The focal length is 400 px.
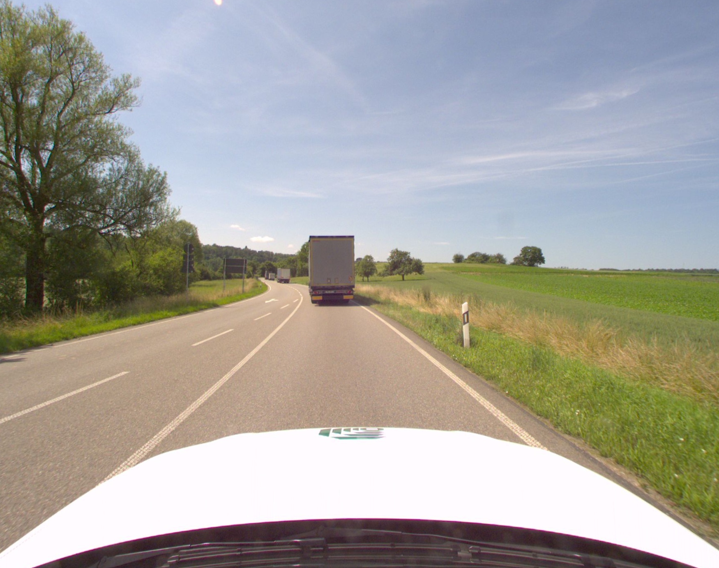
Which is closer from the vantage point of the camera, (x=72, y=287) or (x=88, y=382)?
(x=88, y=382)

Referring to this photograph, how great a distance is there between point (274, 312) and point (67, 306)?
12.3 meters

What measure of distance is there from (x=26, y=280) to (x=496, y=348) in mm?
25565

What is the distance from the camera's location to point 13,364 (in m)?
7.50

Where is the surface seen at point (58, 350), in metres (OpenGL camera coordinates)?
(-6.99, -1.53, -9.03)

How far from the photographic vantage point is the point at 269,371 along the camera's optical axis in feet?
21.9

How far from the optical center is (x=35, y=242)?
19.9 metres

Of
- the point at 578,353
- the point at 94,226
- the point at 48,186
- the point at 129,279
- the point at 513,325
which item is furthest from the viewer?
the point at 129,279

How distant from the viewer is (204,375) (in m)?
6.39

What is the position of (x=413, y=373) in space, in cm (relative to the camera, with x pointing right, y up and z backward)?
(86, -142, -648)

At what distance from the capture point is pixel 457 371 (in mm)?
6582

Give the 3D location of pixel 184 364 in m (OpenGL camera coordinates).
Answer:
(-3.23, -1.47, -7.26)

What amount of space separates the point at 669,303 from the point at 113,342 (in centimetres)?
3820

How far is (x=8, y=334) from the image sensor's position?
11525mm

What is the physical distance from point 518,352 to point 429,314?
7.38 meters

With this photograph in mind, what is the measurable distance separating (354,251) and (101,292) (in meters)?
17.2

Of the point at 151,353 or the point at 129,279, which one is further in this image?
the point at 129,279

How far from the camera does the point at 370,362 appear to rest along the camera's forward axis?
7.30m

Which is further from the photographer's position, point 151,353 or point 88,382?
point 151,353

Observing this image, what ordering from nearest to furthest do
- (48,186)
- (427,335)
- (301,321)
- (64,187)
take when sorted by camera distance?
(427,335) < (301,321) < (64,187) < (48,186)

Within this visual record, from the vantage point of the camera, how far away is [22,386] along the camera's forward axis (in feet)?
19.2

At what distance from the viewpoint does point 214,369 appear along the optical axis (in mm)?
6779

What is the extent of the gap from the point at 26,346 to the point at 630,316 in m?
24.8
